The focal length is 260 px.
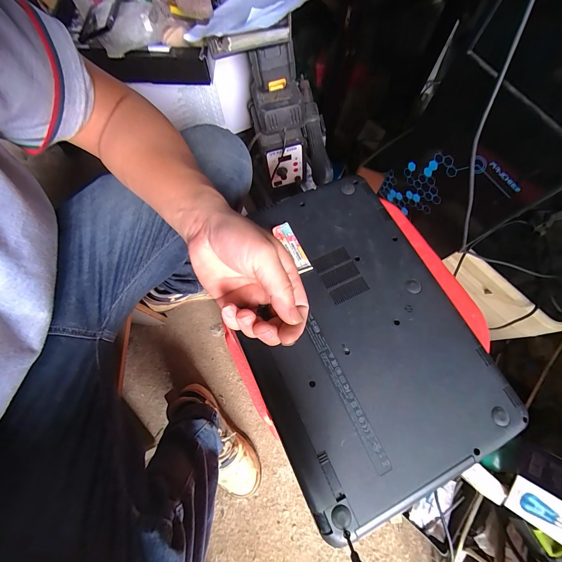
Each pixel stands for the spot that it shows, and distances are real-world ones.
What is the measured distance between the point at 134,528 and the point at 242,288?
0.912 ft

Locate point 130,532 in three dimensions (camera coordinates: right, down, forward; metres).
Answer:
(-0.154, 0.258, 0.270)

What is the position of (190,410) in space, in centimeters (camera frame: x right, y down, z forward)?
(-18.8, 26.9, 54.5)

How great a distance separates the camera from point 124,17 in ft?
1.263

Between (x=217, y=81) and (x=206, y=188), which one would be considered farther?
(x=217, y=81)

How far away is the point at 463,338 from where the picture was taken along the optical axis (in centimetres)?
27.5

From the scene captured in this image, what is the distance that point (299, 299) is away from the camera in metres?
0.230

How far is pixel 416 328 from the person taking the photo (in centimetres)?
28.0

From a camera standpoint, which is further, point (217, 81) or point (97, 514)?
point (217, 81)

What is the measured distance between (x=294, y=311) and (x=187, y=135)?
0.266 metres

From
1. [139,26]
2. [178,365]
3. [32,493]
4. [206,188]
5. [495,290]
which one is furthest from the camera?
[178,365]

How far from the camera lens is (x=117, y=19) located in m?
0.386

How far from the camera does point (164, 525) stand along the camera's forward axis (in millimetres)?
275

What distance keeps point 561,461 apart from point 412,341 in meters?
0.416

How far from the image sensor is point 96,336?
367 millimetres

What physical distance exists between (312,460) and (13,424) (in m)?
0.325

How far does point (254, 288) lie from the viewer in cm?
24.0

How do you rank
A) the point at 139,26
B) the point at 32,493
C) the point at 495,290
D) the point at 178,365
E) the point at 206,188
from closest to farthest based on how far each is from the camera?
the point at 206,188
the point at 32,493
the point at 139,26
the point at 495,290
the point at 178,365

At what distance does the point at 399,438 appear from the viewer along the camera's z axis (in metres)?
0.249

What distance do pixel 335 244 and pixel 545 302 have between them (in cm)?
41.6

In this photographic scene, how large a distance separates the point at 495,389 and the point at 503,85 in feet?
0.891

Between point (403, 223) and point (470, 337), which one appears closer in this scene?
point (470, 337)

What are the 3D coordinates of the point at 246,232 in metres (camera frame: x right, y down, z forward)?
(-0.027, -0.037, 0.202)
